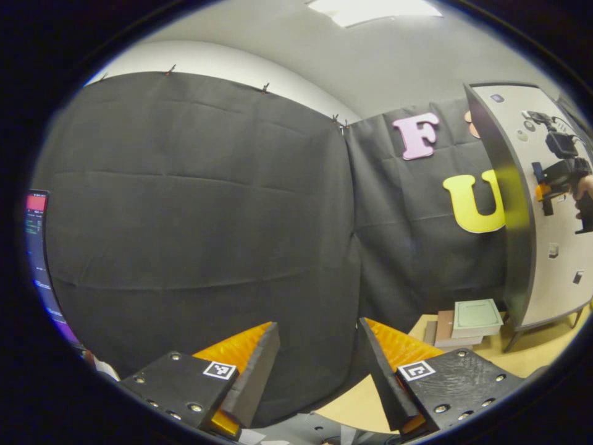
the depth at the point at (225, 114), in millimeters? Return JSON.
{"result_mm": 704}
closest to cam between the point at (398, 262) and the point at (210, 215)? Return JSON.
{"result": "point at (210, 215)"}
how far away is the point at (213, 251) from the camera in this shot
[millimeters] Return JSON.
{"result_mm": 609}
Tell me if the point at (373, 185) is beyond 2300 mm from the camera. Return JSON.
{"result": false}
is the camera less than 1100 mm away from the point at (211, 88)
Return JSON.
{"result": true}
